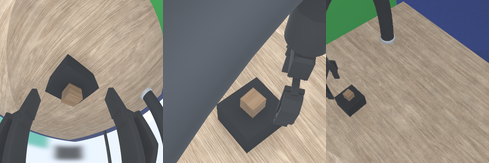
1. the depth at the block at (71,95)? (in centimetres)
Roughly 15.4cm
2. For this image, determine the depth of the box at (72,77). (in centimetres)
Roughly 16.9cm
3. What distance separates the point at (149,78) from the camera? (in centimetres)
Roughly 30.6cm
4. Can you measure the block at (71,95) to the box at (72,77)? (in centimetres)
Roughly 4.1cm
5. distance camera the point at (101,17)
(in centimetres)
Roughly 14.9cm
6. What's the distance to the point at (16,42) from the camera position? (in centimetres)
Roughly 15.2cm
